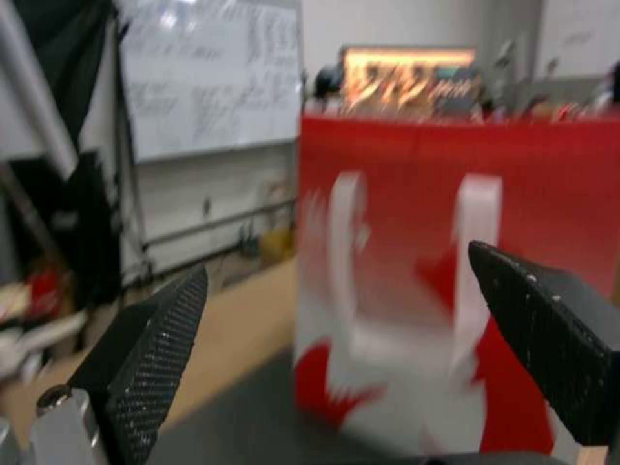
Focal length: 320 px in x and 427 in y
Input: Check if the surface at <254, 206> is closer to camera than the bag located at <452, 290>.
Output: No
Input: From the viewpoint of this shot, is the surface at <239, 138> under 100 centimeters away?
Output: No
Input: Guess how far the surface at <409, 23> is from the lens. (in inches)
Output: ~143.9 inches
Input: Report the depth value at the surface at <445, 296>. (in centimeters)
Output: ~24.8 centimeters
